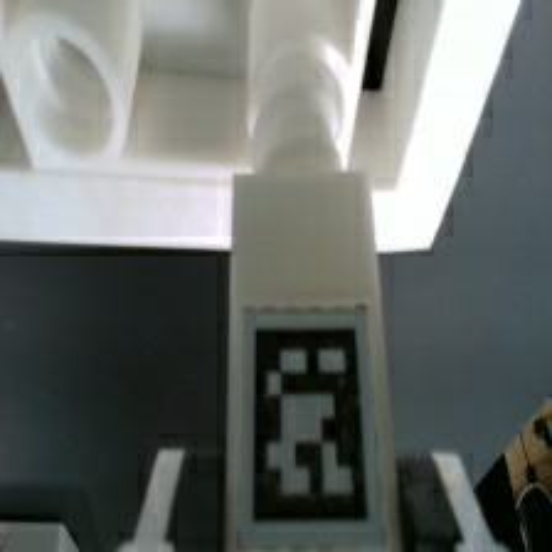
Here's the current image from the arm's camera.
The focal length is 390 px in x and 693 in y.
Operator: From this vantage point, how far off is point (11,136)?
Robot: approximately 0.130 metres
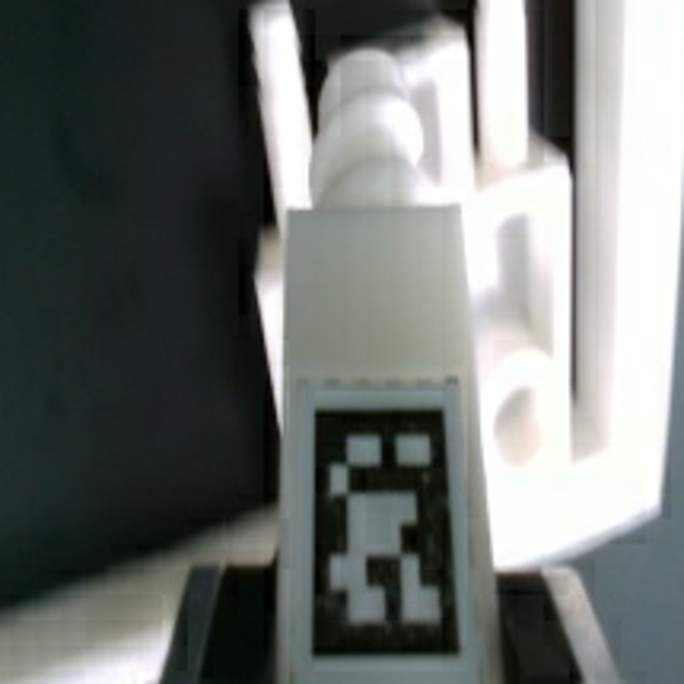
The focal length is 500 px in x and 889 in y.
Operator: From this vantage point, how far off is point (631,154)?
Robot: approximately 0.159 metres
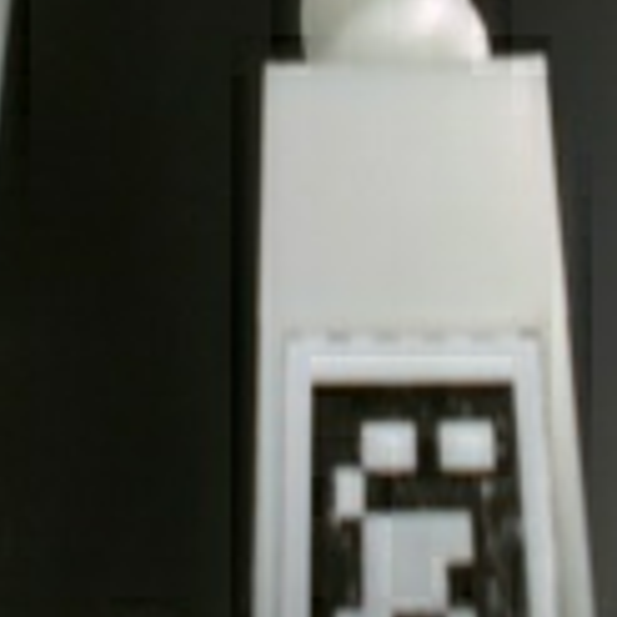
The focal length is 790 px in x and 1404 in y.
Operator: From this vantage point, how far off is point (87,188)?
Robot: approximately 0.186 metres
